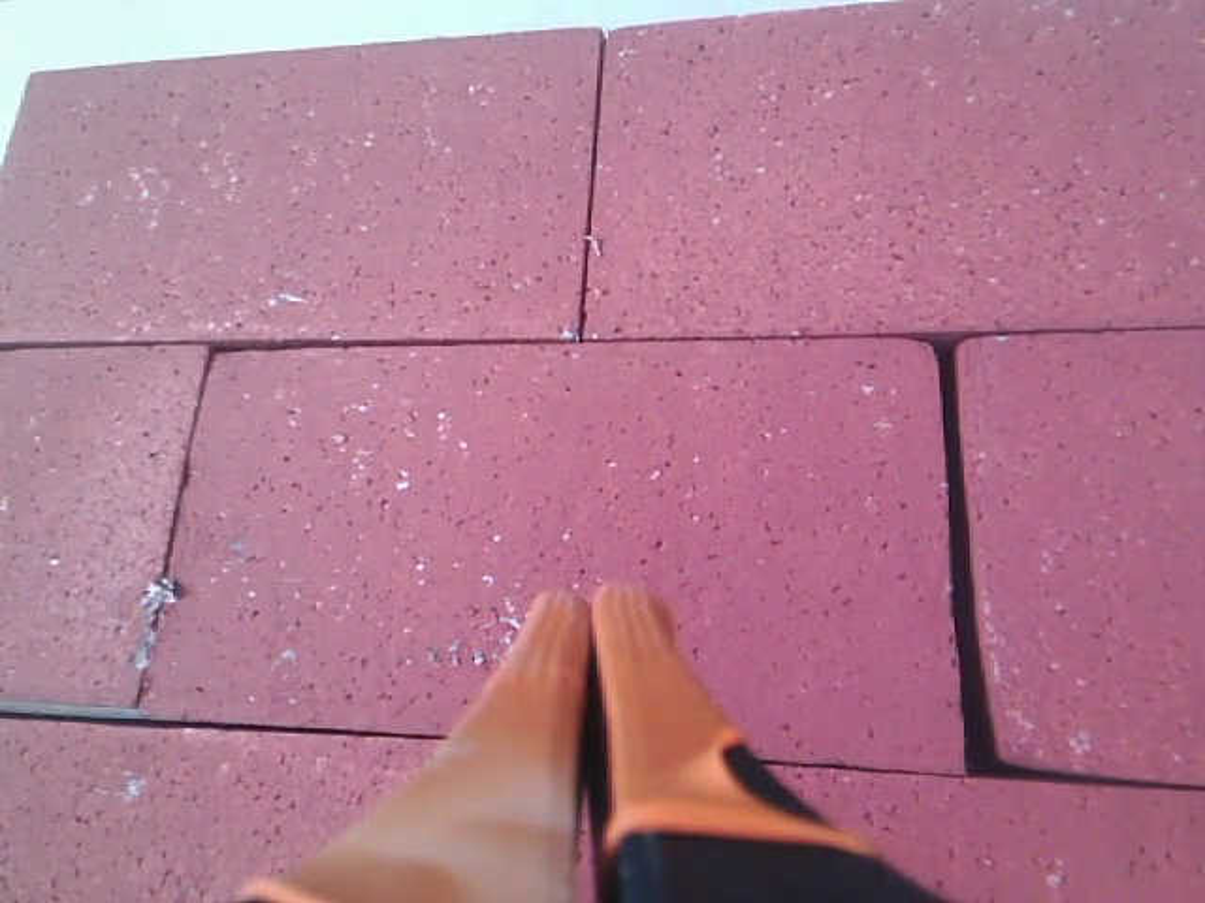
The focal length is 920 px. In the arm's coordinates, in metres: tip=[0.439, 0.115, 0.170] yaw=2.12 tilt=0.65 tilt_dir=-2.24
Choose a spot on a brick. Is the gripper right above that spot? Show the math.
Brick: pixel (1081, 424)
Going straight down, the gripper lands at: (717, 655)
Offset right in the image ~ 0.099 m
Offset up in the image ~ 0.062 m
Image right, in the arm's axes = (cos(yaw), sin(yaw)) = (cos(2.12), sin(2.12)) = (-0.522, 0.853)
Image up, in the arm's axes = (-sin(yaw), cos(yaw)) = (-0.853, -0.522)
Move = offset right * image right + offset up * image up = 0.099 * (-0.522, 0.853) + 0.062 * (-0.853, -0.522) = (-0.105, 0.052) m
Goal = tip + move = (0.439, 0.115) + (-0.105, 0.052) = (0.334, 0.167) m
Distance to move = sqrt((-0.105)**2 + 0.052**2) = 0.117 m
Lined up (within 0.02 m)? 0.117 >= 0.02, so no
